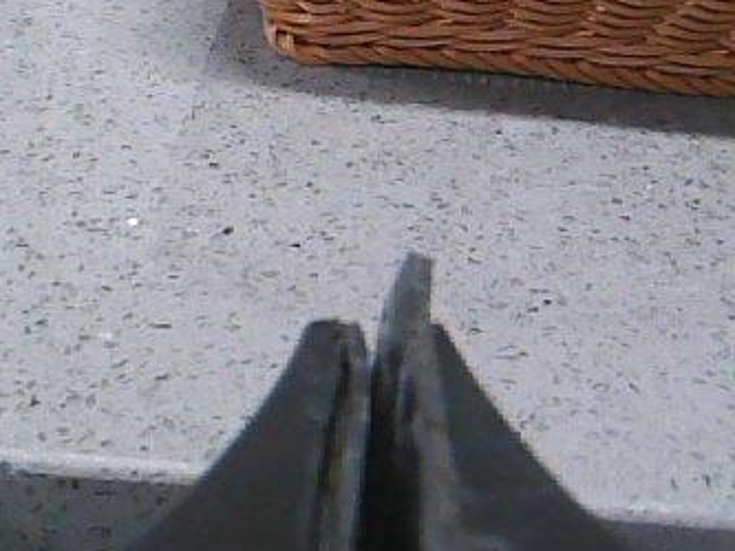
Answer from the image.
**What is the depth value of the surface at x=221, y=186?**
Estimated at 0.258 m.

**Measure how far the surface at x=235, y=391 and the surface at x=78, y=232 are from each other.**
Roughly 0.059 m.

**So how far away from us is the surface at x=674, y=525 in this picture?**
Around 0.190 m.

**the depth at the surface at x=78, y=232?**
Its depth is about 0.238 m.

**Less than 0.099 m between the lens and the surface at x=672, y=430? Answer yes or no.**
no

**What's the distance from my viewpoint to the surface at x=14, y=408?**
I'd say 0.196 m.

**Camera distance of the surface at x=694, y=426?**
Roughly 0.208 m.

